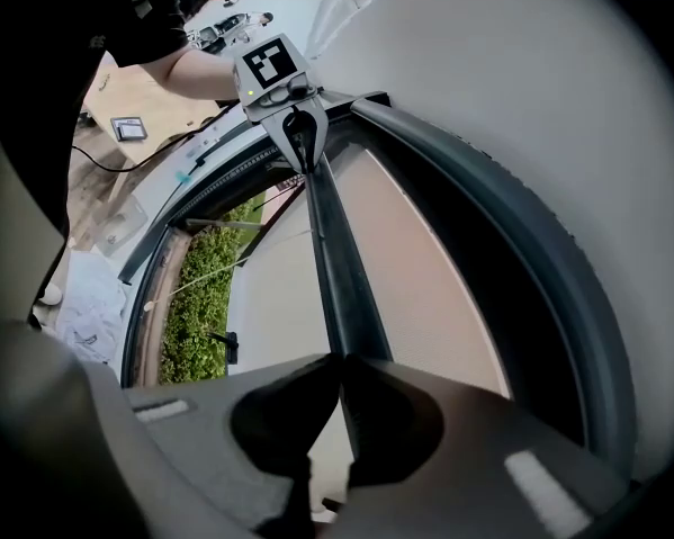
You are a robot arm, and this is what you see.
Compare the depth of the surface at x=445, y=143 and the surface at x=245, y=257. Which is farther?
the surface at x=245, y=257

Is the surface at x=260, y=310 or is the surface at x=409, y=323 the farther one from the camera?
the surface at x=260, y=310

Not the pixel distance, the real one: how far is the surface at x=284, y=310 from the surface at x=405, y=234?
about 35.2 cm

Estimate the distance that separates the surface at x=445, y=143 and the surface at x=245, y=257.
about 82.7 cm

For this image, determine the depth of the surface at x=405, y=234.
about 28.5 cm

